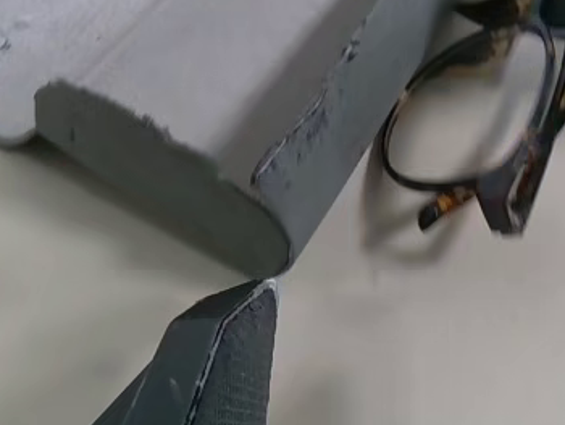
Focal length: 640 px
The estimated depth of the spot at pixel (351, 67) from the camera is 0.13 m.
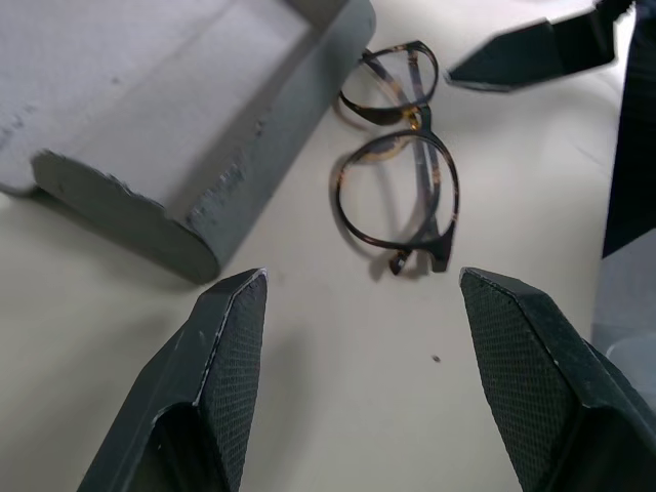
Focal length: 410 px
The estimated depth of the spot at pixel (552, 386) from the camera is 0.06 m.
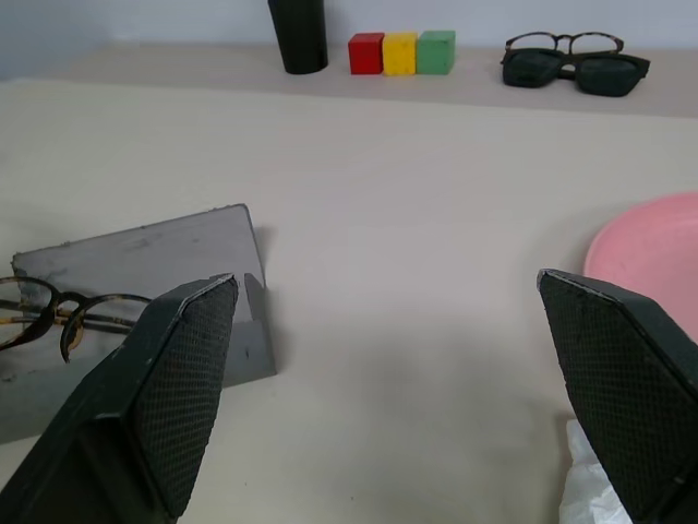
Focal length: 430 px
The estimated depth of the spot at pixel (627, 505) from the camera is 0.07 m.
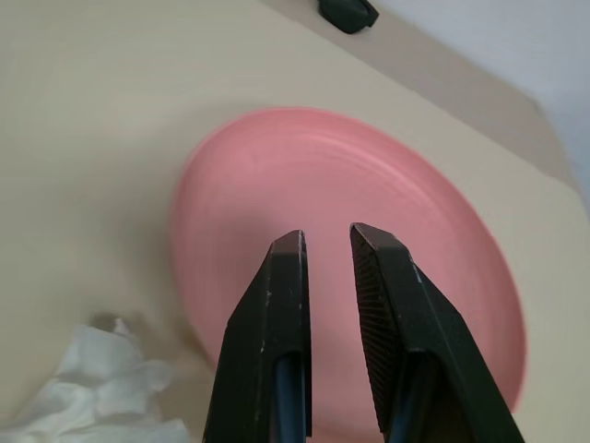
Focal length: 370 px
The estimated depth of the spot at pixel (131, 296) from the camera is 0.15 m.
